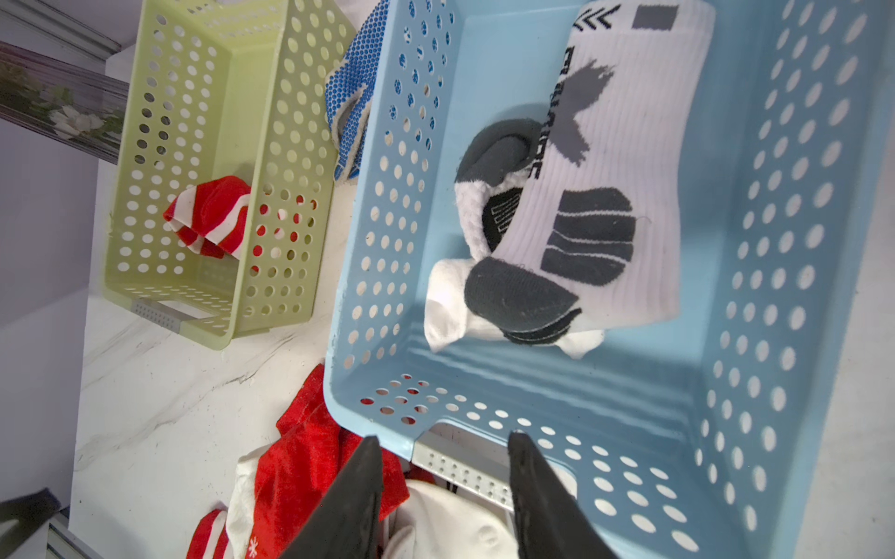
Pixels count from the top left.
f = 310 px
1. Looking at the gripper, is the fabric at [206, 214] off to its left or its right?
Left
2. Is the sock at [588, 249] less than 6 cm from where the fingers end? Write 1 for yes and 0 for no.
0
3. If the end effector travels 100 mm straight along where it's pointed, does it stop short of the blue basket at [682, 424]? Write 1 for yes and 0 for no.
0
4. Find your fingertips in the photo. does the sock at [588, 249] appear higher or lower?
Higher
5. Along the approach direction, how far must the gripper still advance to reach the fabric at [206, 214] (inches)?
9.3 in
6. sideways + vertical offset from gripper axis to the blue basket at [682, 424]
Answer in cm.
14.2 cm right, 7.1 cm down
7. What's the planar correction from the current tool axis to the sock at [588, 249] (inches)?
2.9 in right, 1.1 in up
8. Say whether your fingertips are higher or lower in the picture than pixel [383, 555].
Higher
